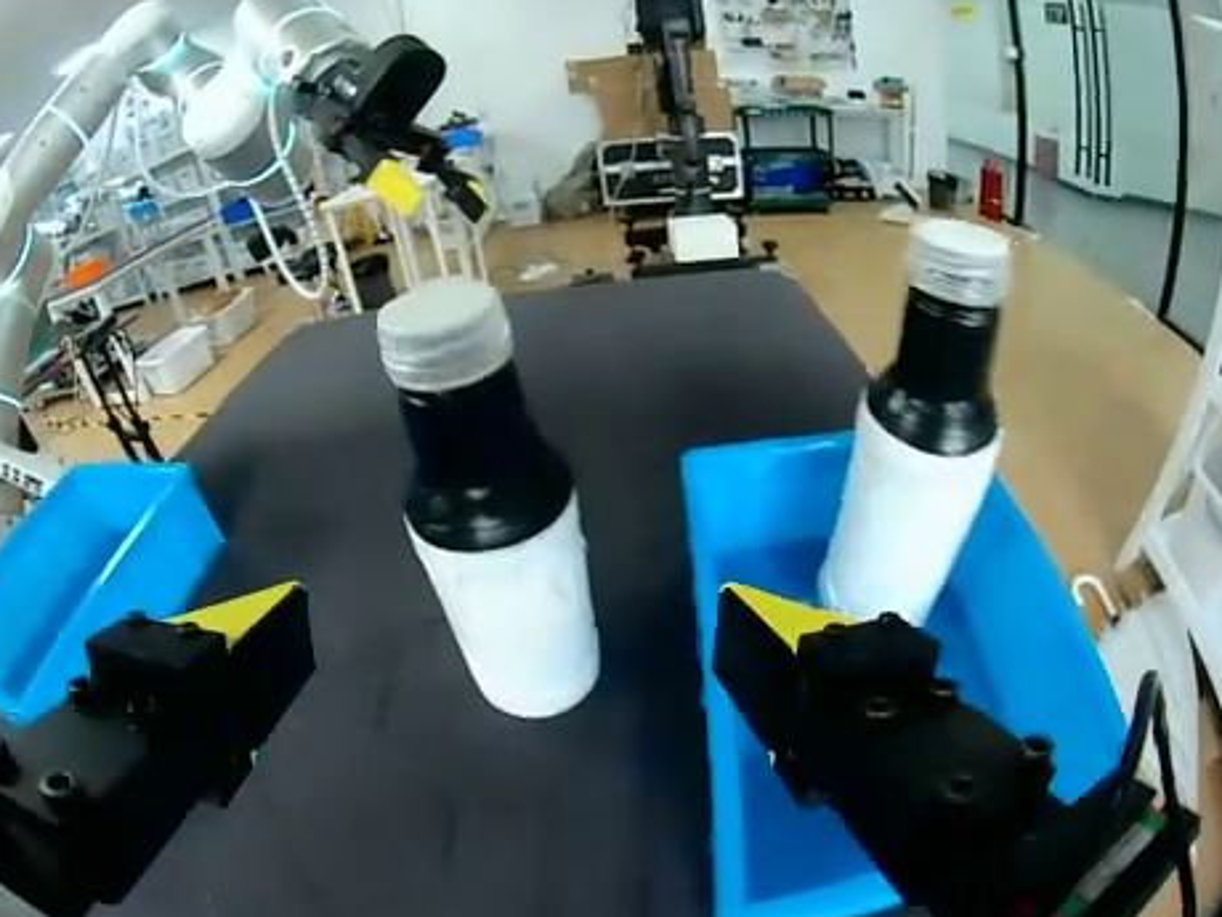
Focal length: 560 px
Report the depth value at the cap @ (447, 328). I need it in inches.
6.1 in
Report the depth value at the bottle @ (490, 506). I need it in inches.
7.1 in
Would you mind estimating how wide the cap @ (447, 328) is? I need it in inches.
1.5 in
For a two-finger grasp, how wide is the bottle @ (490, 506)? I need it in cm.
6.0 cm
